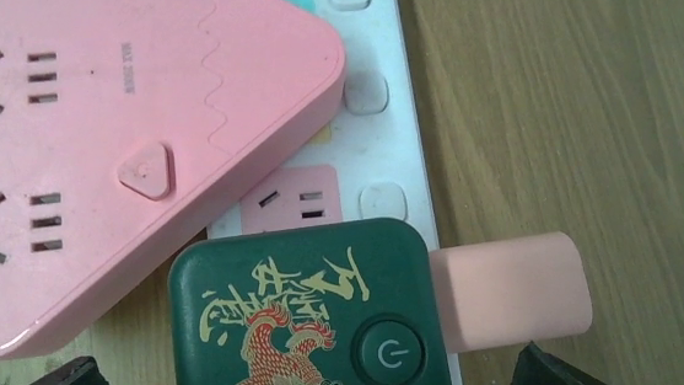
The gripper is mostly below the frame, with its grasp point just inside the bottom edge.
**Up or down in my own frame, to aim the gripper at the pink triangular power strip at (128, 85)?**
Up

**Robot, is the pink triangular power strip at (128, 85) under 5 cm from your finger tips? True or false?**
False

